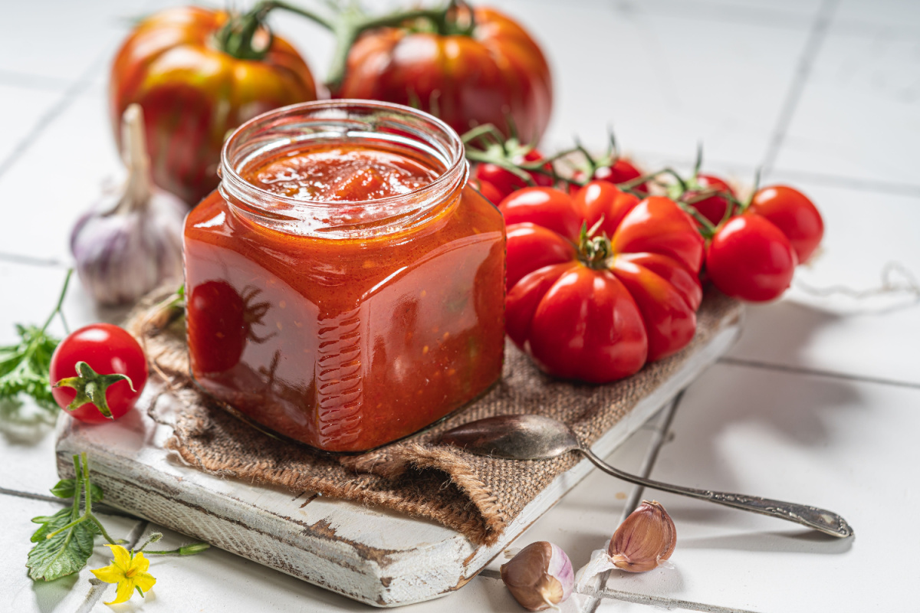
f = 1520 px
Which is farther out, the burlap cloth or the purple-skinned garlic at (130, 229)?
(A) the purple-skinned garlic (B) the burlap cloth
A
Which is farther out, the glass jar or the large red tomato at (456, 70)?
(A) the large red tomato (B) the glass jar
A
How far should the jaws open to grab the glass jar?
(A) 93 mm (B) 43 mm
A
How long is the purple-skinned garlic at (130, 229) please?
(A) 42 mm (B) 71 mm
B
